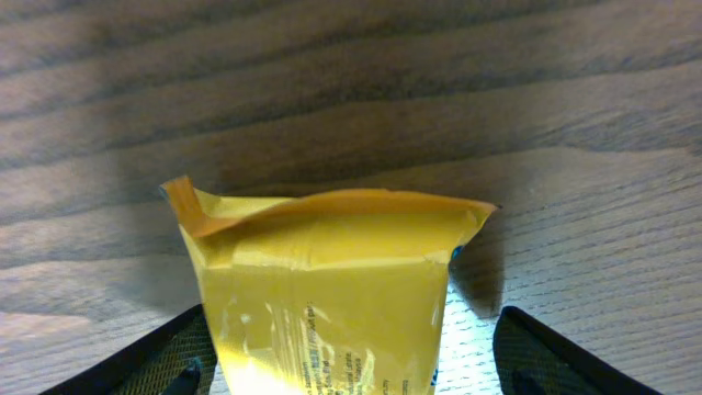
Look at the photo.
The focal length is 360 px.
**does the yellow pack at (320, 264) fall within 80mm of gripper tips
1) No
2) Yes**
2

